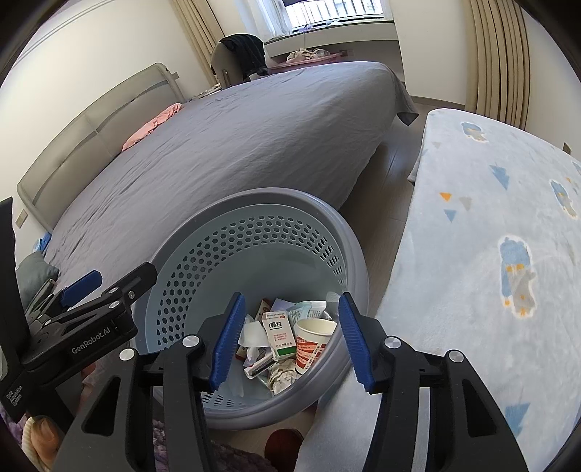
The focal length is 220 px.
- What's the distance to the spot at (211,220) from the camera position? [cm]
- About 28.9 cm
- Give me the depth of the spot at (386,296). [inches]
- About 6.4 in
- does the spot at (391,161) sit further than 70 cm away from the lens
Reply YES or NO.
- YES
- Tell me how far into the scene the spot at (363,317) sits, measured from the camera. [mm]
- About 95 mm
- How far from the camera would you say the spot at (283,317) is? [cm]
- About 36.8 cm
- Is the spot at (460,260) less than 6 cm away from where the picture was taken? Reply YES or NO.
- NO
